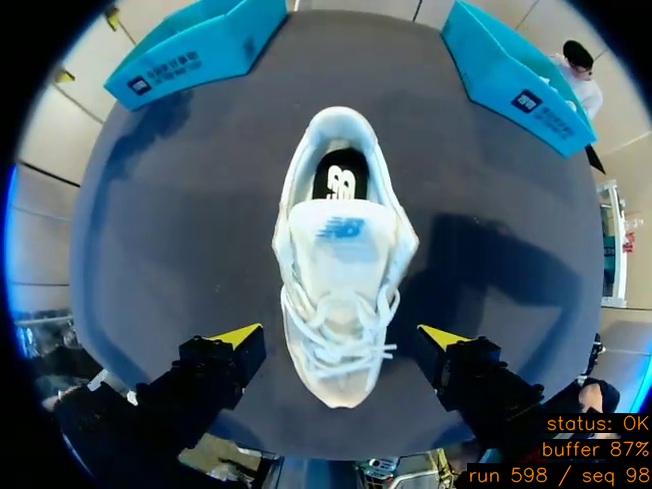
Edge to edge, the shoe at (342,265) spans 9.3 cm.
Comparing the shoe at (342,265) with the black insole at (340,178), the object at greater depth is the black insole.
